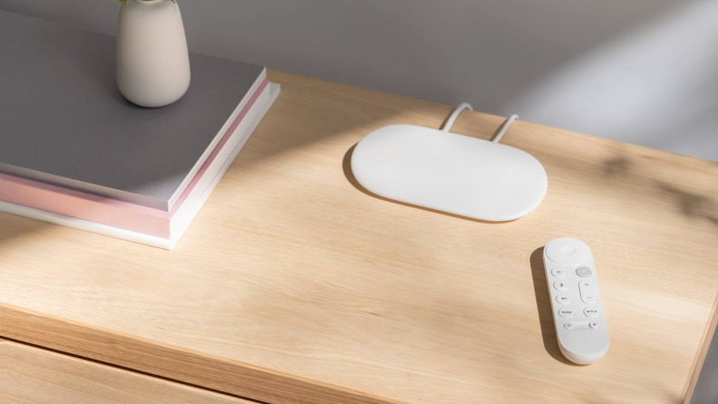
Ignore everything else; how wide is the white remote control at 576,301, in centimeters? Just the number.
3.6
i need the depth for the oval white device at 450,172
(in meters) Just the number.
0.865
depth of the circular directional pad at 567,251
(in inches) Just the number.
31.8
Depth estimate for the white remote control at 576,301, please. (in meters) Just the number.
0.771
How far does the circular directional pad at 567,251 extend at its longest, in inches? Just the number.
1.3
